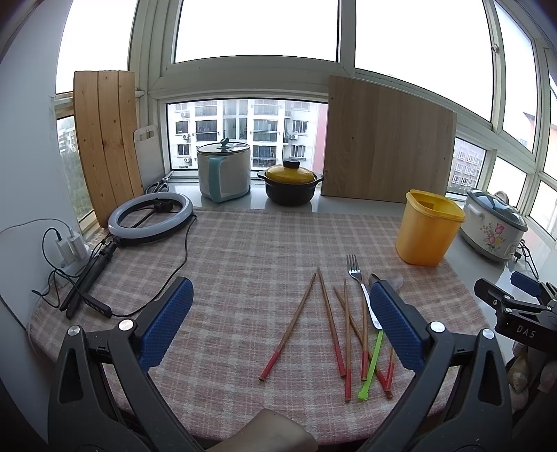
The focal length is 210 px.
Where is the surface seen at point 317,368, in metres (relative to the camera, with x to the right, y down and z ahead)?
(0.051, 0.199, 0.233)

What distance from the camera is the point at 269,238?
0.490 m

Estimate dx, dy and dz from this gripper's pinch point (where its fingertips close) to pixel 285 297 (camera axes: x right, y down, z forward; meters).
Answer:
(0.011, 0.097, 0.212)

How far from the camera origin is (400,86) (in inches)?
24.00

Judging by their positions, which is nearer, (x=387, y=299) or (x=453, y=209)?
(x=387, y=299)

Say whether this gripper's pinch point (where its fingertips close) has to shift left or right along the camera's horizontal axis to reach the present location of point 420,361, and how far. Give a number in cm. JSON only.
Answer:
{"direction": "right", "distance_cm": 5.4}

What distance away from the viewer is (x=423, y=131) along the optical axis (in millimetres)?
613

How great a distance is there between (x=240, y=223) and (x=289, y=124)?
17.53 inches

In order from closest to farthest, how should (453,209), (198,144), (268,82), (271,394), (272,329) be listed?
(271,394) → (272,329) → (453,209) → (268,82) → (198,144)

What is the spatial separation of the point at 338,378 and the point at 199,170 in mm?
633

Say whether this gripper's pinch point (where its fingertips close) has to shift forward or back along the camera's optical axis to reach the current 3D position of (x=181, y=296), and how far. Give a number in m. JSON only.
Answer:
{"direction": "back", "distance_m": 0.038}

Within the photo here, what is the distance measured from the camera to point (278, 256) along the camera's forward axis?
1.435ft

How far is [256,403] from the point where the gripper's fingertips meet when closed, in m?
0.197

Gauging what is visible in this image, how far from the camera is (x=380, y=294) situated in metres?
0.094

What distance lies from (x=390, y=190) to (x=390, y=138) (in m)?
0.193

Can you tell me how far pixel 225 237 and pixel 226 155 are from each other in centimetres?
24.4

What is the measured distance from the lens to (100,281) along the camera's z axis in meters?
0.312

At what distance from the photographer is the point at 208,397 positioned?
184mm

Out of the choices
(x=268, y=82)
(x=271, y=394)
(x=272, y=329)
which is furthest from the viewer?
(x=268, y=82)

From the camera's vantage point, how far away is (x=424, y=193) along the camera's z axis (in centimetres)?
43.3

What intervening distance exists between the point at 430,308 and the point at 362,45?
86.8 centimetres

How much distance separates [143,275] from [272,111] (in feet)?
2.213

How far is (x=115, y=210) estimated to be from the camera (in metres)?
0.489

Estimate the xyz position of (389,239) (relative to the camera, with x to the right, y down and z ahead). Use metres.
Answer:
(0.288, 0.053, 0.505)

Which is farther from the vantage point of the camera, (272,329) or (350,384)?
(272,329)

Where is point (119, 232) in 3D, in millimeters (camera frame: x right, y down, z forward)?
(-377, 31, 405)

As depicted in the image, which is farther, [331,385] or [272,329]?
[272,329]
